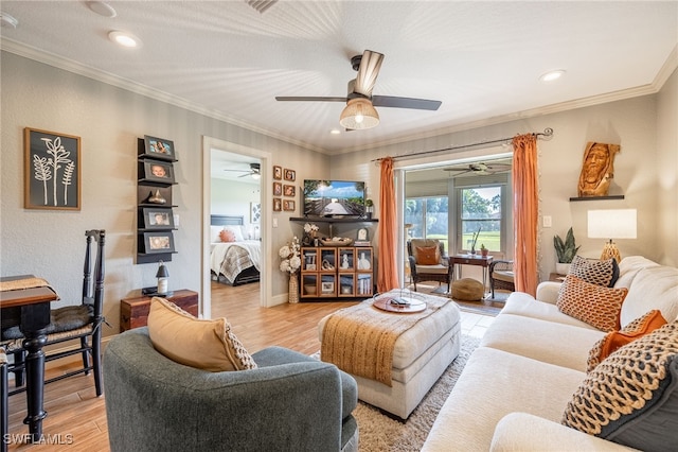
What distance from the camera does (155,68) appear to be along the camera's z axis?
2.43 m

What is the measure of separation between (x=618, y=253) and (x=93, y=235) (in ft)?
14.4

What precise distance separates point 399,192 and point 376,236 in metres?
0.80

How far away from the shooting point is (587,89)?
278 cm

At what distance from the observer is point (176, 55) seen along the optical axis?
2246 millimetres

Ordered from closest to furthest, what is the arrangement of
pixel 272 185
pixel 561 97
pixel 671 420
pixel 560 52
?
pixel 671 420 → pixel 560 52 → pixel 561 97 → pixel 272 185

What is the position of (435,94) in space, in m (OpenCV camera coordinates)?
(1.02, -1.38, 2.92)

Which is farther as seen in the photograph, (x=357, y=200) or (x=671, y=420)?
(x=357, y=200)

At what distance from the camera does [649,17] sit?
1.80 meters

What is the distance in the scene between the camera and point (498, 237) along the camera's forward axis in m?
5.84

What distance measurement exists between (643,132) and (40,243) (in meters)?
5.48

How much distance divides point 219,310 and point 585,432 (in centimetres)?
387

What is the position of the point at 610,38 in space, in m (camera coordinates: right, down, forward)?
(1.97, -1.36, 2.01)

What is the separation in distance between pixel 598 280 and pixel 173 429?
2.73m

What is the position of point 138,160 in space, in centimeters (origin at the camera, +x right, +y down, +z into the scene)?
(-199, -65, 276)

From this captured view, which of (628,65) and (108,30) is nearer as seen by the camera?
(108,30)

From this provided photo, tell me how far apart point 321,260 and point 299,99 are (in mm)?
2602

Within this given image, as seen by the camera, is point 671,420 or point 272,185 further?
point 272,185

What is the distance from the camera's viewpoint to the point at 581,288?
6.68 ft

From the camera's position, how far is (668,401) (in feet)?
1.98

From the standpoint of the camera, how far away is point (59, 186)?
2.28 meters

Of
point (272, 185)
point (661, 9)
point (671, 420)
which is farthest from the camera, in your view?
point (272, 185)

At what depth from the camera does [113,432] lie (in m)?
0.96
